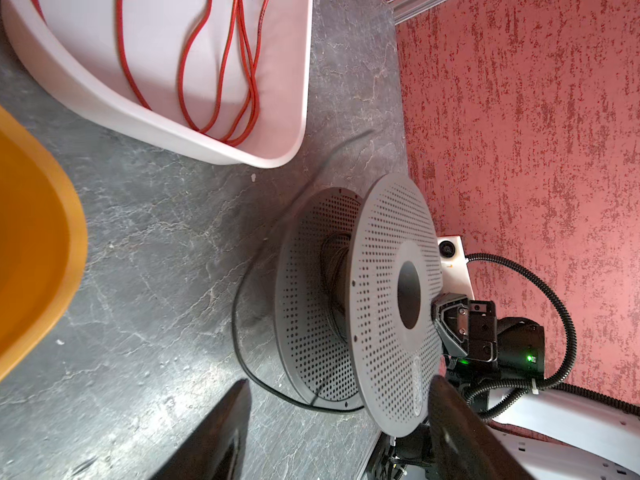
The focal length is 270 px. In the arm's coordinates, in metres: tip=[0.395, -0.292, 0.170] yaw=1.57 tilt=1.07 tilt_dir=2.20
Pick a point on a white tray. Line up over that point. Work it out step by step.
White tray: at (83, 41)
Spot straight below the gripper: (140, 330)
Error right in the picture ≈ -0.039 m
Error up in the picture ≈ 0.162 m
Picture right, in the arm's axes = (cos(yaw), sin(yaw)) = (cos(1.57), sin(1.57)) = (0.001, 1.000)
Picture up, in the arm's axes = (-sin(yaw), cos(yaw)) = (-1.000, 0.001)
Move = error right × picture right + error up × picture up = -0.039 × (0.001, 1.000) + 0.162 × (-1.000, 0.001) = (-0.162, -0.039) m
Target = tip + move = (0.395, -0.292) + (-0.162, -0.039) = (0.233, -0.331) m
Distance to move = √((-0.162)² + (-0.039)²) = 0.167 m
Lined up already (within 0.02 m)? 0.167 ≥ 0.02, so no
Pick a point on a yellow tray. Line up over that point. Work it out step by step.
Yellow tray: at (21, 214)
Spot straight below the gripper: (140, 330)
Error right in the picture ≈ -0.060 m
Error up in the picture ≈ 0.062 m
Picture right, in the arm's axes = (cos(yaw), sin(yaw)) = (cos(1.57), sin(1.57)) = (0.001, 1.000)
Picture up, in the arm's axes = (-sin(yaw), cos(yaw)) = (-1.000, 0.001)
Move = error right × picture right + error up × picture up = -0.060 × (0.001, 1.000) + 0.062 × (-1.000, 0.001) = (-0.062, -0.060) m
Target = tip + move = (0.395, -0.292) + (-0.062, -0.060) = (0.333, -0.352) m
Distance to move = √((-0.062)² + (-0.060)²) = 0.086 m
Lined up already (within 0.02 m)? 0.086 ≥ 0.02, so no
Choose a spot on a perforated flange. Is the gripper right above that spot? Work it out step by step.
Perforated flange: at (395, 249)
Spot straight below the gripper: (140, 330)
Error right in the picture ≈ 0.123 m
Error up in the picture ≈ 0.051 m
Picture right, in the arm's axes = (cos(yaw), sin(yaw)) = (cos(1.57), sin(1.57)) = (0.001, 1.000)
Picture up, in the arm's axes = (-sin(yaw), cos(yaw)) = (-1.000, 0.001)
Move = error right × picture right + error up × picture up = 0.123 × (0.001, 1.000) + 0.051 × (-1.000, 0.001) = (-0.051, 0.123) m
Target = tip + move = (0.395, -0.292) + (-0.051, 0.123) = (0.344, -0.169) m
Distance to move = √((-0.051)² + 0.123²) = 0.133 m
Lined up (within 0.02 m)? 0.133 ≥ 0.02, so no
